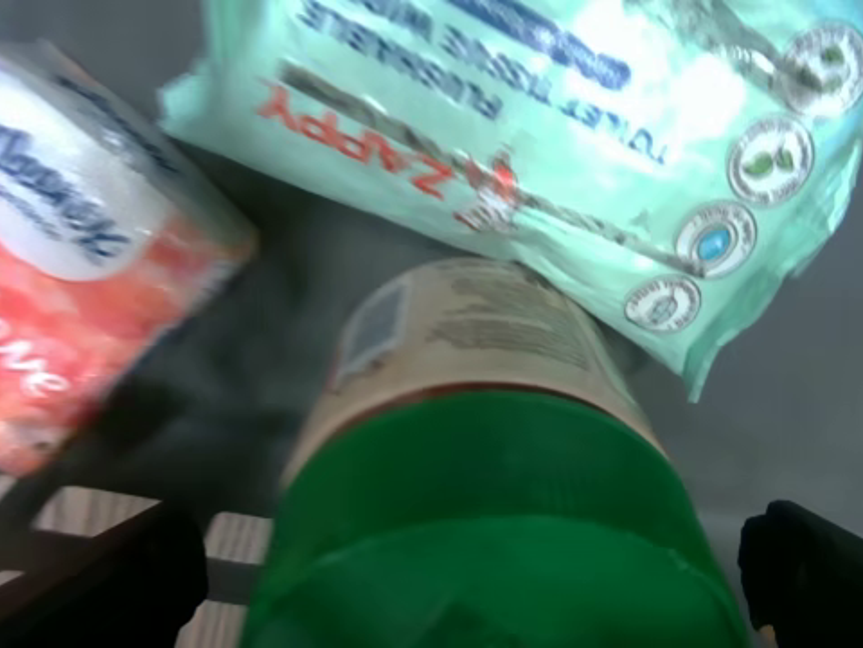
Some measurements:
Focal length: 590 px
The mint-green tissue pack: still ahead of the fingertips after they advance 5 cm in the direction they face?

no

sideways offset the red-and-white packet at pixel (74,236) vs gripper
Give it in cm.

Something like 7.3 cm left.

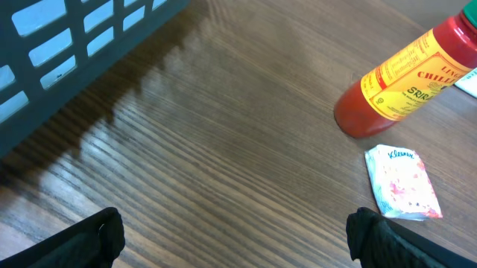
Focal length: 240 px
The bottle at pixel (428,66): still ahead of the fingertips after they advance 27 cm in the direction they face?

no

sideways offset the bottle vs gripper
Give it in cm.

Something like 15.5 cm right.

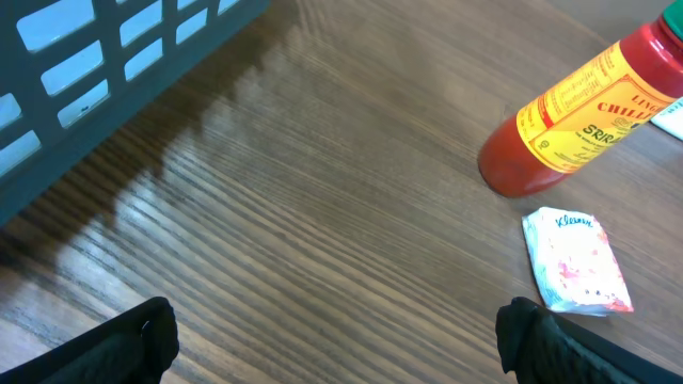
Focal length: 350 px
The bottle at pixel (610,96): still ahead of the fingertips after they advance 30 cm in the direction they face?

no

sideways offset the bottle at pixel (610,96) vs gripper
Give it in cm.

Something like 15.5 cm right.

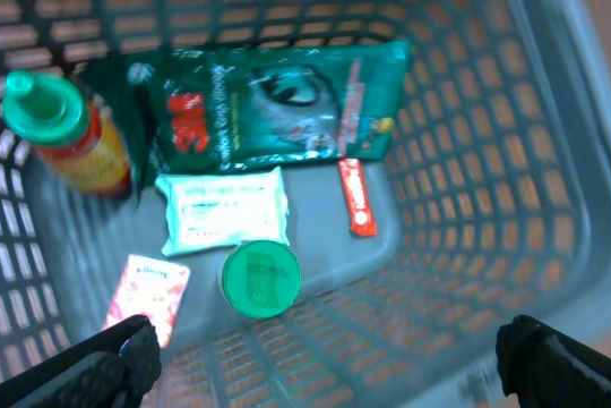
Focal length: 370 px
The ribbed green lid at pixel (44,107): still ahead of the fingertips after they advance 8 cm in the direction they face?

yes

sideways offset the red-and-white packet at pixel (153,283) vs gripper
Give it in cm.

Something like 17.2 cm left.

